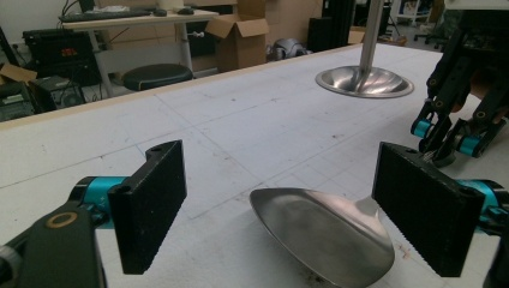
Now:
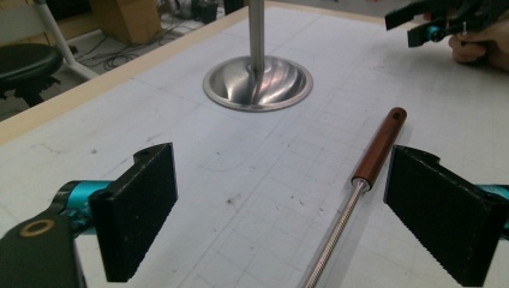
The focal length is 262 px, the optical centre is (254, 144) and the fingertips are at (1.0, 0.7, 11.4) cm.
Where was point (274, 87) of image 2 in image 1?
[377, 85]
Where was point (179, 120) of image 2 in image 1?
[296, 93]
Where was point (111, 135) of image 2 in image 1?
[245, 94]
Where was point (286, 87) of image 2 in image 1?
[389, 86]
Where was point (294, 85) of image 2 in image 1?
[397, 87]
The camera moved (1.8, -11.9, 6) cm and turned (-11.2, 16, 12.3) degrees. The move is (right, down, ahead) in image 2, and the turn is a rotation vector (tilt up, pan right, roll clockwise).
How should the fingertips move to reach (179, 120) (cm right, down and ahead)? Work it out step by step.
Same point in image 1: (296, 93)
Lens distortion: small
Corrected for the turn = (296, 93) rotated by (11.2, -16, -12.3) degrees = (205, 37)
Shift in y = 37 - 120 = -83 px
Pixels from centre = 37 - 144 = -107 px
Depth = (focal length × move down - pixels from centre × move ahead) / shift = (262 × (-11.9) - (-107) × 6) / (-83) = (-3117.8 - (-642)) / (-83) = -2475.8 / (-83) = 29.8 cm
Right of the camera = (x - centre x) × depth / focal length = (179 - 254) × 29.8 / 262 = -8.5 cm
Down from the camera = (y - centre y) × depth / focal length = (120 - 144) × 29.8 / 262 = -2.7 cm
Offset = (right, down, depth) - fingertips = (-8.5, -2.7, 29.8) - (1.0, 0.7, 11.4) = (-9.5, -3.4, 18.4) cm
Between the fingers? no
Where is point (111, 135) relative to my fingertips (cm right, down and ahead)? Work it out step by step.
Same point in image 1: (245, 94)
Lens distortion: small
Corrected for the turn = (245, 94) rotated by (11.2, -16, -12.3) degrees = (148, 45)
Shift in y = 45 - 135 = -90 px
Pixels from centre = 45 - 144 = -99 px
Depth = (focal length × move down - pixels from centre × move ahead) / shift = (262 × (-11.9) - (-99) × 6) / (-90) = (-3117.8 - (-594)) / (-90) = -2523.8 / (-90) = 28.0 cm
Right of the camera ≈ -15.5 cm
Down from the camera ≈ -1.0 cm
Offset = (right, down, depth) - fingertips = (-15.5, -1.0, 28.0) - (1.0, 0.7, 11.4) = (-16.5, -1.7, 16.6) cm
Between the fingers? no
